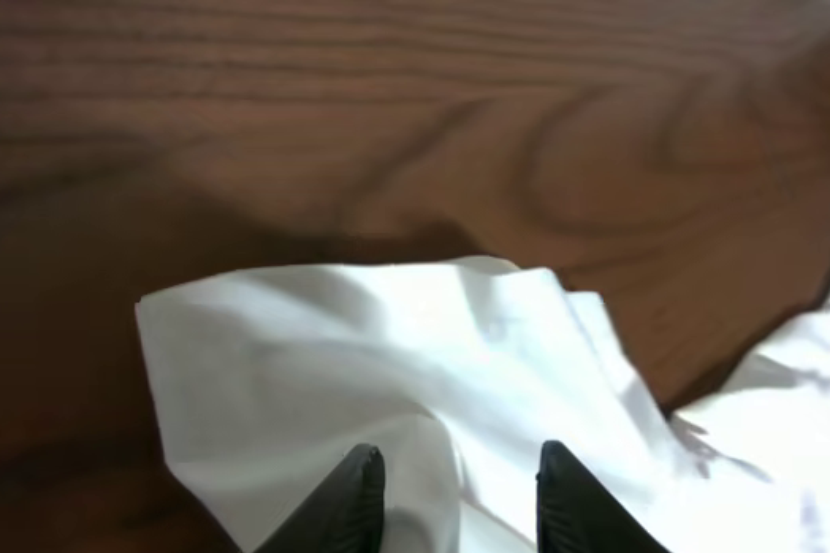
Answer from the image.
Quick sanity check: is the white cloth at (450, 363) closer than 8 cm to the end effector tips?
Yes.
